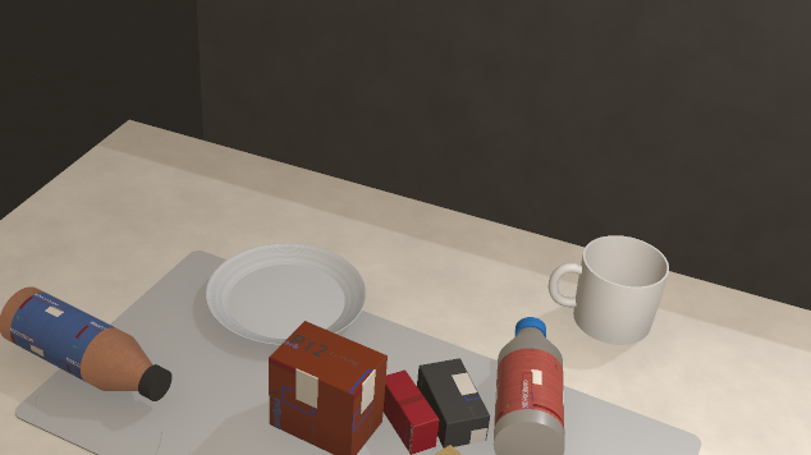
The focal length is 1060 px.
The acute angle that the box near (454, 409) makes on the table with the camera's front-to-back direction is 21°.
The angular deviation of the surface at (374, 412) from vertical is 0°.
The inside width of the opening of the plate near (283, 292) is 0.16 meters.
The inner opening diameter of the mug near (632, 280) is 0.08 meters.
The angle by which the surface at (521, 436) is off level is 90°.
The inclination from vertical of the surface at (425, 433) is 0°.
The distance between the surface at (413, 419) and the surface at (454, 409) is 0.04 meters.
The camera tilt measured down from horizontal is 36°.
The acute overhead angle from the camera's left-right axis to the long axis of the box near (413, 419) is 64°.
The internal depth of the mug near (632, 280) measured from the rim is 0.07 meters.
